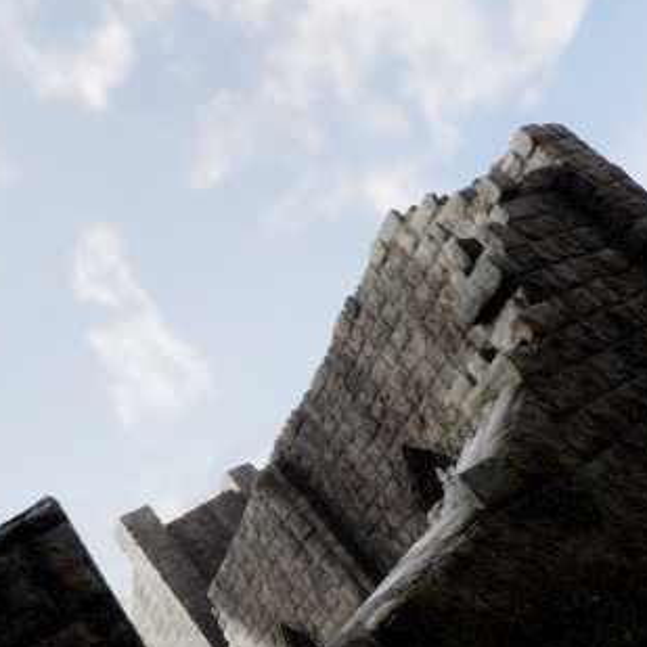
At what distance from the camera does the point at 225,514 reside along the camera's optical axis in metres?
27.0

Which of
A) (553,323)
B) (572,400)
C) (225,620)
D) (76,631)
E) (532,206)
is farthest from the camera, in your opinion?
(225,620)

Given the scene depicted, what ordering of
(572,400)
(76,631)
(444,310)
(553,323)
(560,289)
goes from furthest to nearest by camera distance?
1. (444,310)
2. (560,289)
3. (553,323)
4. (572,400)
5. (76,631)

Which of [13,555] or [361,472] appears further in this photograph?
[361,472]

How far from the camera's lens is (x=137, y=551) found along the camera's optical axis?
24478mm

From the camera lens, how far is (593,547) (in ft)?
15.8

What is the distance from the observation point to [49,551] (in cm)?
299

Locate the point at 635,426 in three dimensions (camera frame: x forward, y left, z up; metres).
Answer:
(6.21, -2.98, -0.99)

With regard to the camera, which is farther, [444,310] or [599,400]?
[444,310]

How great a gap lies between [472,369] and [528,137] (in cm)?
445

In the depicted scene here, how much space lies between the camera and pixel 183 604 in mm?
23138

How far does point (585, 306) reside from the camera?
7.60m

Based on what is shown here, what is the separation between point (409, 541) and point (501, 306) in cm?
794

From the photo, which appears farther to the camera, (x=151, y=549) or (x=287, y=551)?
(x=151, y=549)

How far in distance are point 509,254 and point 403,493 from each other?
7.37 meters

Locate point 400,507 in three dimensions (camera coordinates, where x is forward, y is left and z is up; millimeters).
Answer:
(13921, -1686, -3970)

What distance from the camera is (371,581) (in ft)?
48.3

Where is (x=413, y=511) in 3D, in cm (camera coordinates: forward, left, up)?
(1367, -192, -399)

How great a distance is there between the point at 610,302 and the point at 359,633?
570 cm

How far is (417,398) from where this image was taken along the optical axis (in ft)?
42.4

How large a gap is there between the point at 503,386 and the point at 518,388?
0.68 ft

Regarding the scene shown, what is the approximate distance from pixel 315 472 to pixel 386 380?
3704mm

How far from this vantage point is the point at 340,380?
1443cm
